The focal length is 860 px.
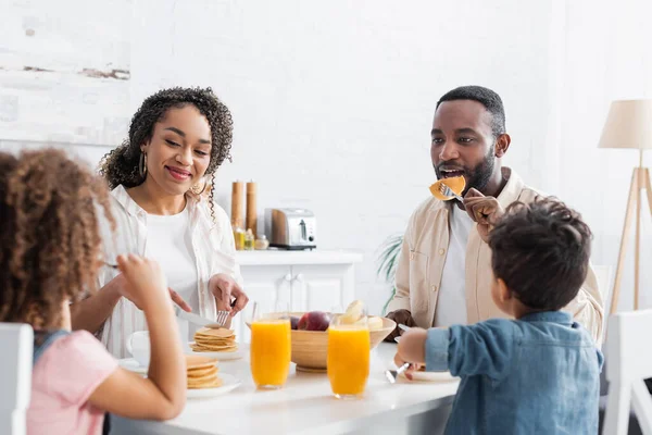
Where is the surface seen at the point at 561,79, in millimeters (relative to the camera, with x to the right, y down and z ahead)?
(1458, -852, 5355)

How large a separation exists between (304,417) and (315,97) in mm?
3171

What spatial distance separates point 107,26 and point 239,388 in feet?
8.20

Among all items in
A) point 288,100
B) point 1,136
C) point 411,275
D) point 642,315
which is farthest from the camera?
point 288,100

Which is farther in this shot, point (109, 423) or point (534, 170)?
point (534, 170)

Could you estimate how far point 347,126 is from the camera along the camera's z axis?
459 centimetres

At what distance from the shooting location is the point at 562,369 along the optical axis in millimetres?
1527

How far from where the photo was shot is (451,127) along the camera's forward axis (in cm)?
244

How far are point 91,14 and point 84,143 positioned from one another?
550 millimetres

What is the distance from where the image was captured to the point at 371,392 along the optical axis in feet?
5.41

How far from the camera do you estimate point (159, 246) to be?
7.83ft

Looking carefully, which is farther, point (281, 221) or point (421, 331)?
point (281, 221)

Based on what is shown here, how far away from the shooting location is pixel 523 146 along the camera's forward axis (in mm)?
5266

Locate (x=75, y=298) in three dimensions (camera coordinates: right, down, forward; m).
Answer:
(-0.38, 0.12, 1.32)

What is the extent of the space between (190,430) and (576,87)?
14.4 ft

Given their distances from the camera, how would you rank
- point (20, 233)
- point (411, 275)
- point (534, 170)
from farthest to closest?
1. point (534, 170)
2. point (411, 275)
3. point (20, 233)

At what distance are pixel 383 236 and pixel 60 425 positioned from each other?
11.7ft

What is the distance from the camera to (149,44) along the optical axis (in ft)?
12.8

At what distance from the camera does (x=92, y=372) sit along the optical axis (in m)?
1.25

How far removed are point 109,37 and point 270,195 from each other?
1.09 m

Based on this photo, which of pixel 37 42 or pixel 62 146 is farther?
pixel 37 42

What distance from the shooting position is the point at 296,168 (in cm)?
439

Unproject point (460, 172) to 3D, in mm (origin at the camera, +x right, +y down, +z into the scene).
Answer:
(376, -126, 2422)
